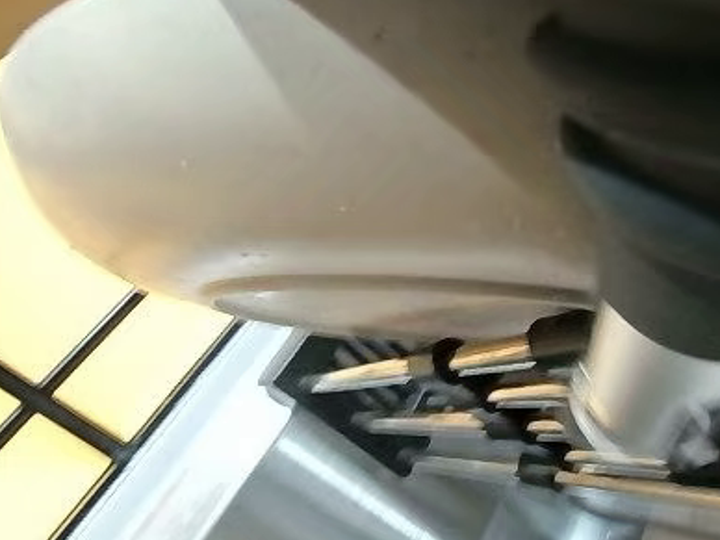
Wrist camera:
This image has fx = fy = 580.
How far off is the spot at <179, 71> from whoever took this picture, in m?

about 0.095 metres

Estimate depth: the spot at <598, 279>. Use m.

about 0.083 metres

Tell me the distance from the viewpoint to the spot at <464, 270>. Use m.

about 0.102 metres

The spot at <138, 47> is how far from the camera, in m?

about 0.096 metres

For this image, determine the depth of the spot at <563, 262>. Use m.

about 0.094 metres

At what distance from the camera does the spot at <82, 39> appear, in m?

about 0.101 metres

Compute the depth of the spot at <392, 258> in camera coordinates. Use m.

about 0.103 metres

